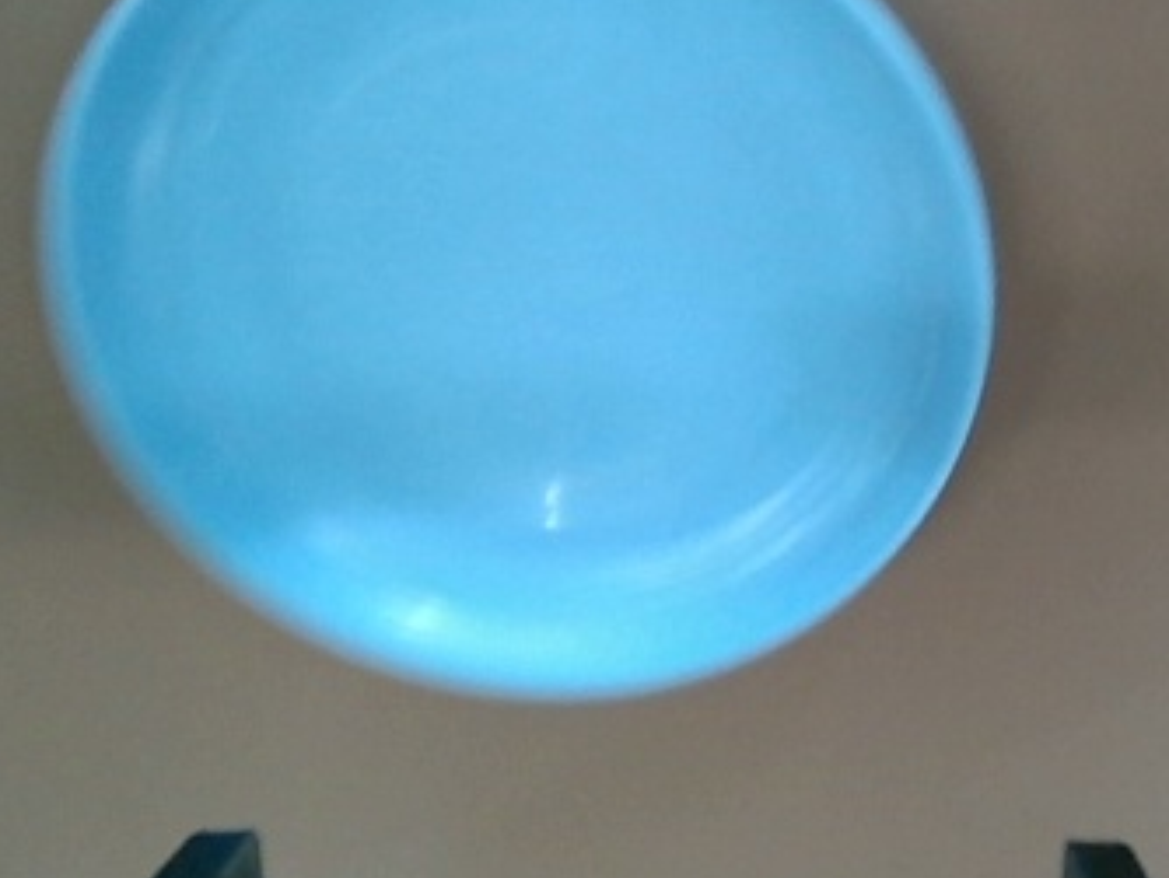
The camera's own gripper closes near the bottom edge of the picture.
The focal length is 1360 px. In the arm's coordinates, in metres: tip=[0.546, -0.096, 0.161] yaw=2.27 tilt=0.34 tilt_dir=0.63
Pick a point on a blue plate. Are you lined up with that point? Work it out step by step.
Blue plate: pixel (519, 232)
Going straight down, the gripper lands at: (724, 331)
Error right in the image ~ -0.045 m
Error up in the image ~ 0.025 m
Image right, in the arm's axes = (cos(yaw), sin(yaw)) = (cos(2.27), sin(2.27)) = (-0.644, 0.765)
Image up, in the arm's axes = (-sin(yaw), cos(yaw)) = (-0.765, -0.644)
Move = error right * image right + error up * image up = -0.045 * (-0.644, 0.765) + 0.025 * (-0.765, -0.644) = (0.010, -0.051) m
Goal = tip + move = (0.546, -0.096) + (0.010, -0.051) = (0.556, -0.147) m
Distance to move = sqrt(0.010**2 + (-0.051)**2) = 0.052 m
Lined up (within 0.02 m)? 0.052 >= 0.02, so no
